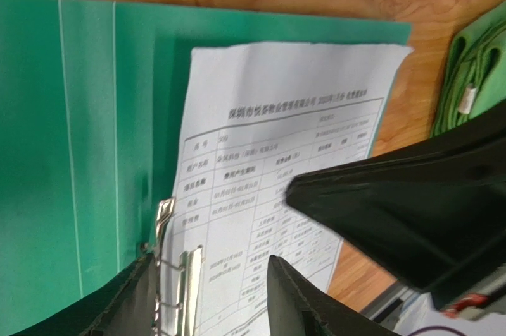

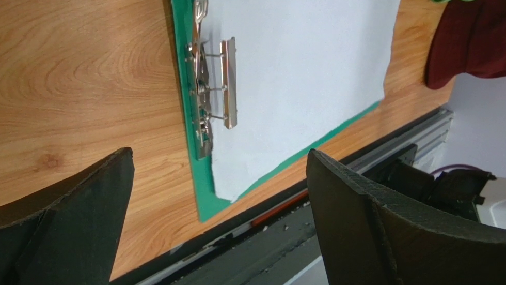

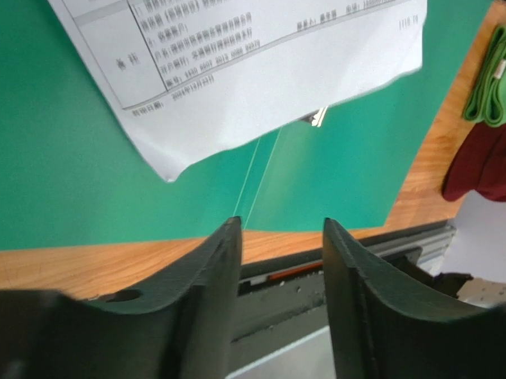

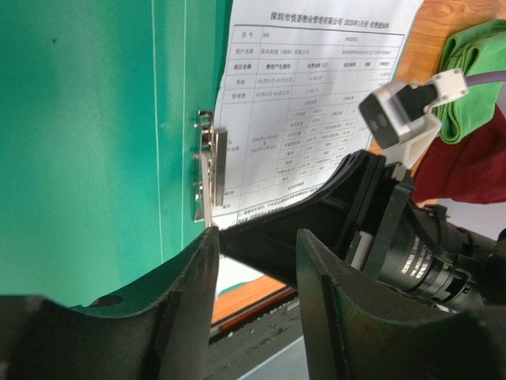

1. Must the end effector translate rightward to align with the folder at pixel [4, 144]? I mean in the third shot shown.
No.
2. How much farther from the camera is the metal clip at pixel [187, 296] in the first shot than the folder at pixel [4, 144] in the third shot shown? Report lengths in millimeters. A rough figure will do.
61 mm.
